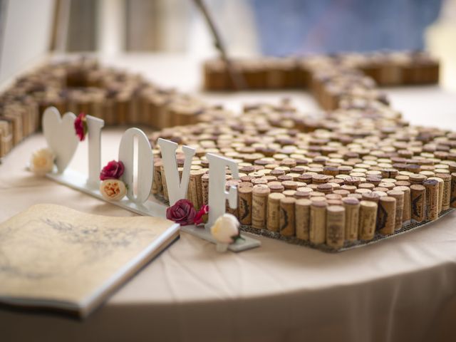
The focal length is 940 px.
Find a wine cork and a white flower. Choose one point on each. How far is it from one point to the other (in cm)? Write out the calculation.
Wine cork: pixel (351, 218), depth ~ 101.8 cm
White flower: pixel (225, 229), depth ~ 99.7 cm
Difference in the image plane ~ 13.8 cm
Depth difference = 101.8 - 99.7 = 2.1 cm
Straight-line distance = sqrt(difference in the image plane**2 + depth difference**2) = sqrt(13.8**2 + 2.1**2) = 14.0 cm
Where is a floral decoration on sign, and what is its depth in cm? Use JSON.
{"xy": [186, 213], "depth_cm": 106.2}
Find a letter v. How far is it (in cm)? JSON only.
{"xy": [173, 171], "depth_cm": 107.6}
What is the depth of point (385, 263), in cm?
98.4
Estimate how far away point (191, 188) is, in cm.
110.3
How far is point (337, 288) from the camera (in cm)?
93.8
